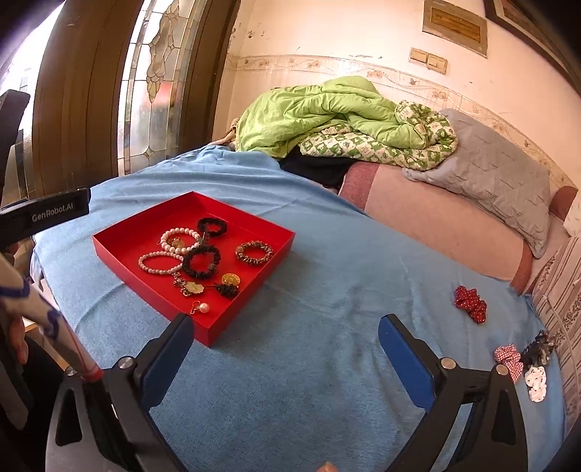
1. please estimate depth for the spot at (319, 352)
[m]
0.233 metres
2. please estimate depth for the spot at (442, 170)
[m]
0.540 metres
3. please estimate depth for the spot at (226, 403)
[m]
0.162 metres
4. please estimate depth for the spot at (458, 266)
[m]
0.515 metres
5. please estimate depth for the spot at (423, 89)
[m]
0.618 metres
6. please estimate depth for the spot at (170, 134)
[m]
0.933 metres
